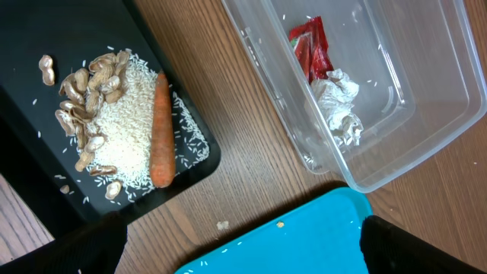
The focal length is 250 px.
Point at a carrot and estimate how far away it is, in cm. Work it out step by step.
Position in the image: (163, 162)
Opposite edges: (162, 73), (162, 186)
Apparent span = 186 - 73 = 113 px
Physical span: about 12.4 cm
Depth = focal length * physical span / apparent span = 250 * 12.4 / 113 = 27.4 cm
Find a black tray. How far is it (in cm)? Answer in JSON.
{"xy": [66, 30], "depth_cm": 25.4}
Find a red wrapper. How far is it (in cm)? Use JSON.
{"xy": [308, 41], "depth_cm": 29.0}
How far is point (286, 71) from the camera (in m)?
0.297
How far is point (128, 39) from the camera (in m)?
0.266
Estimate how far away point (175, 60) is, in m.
0.284
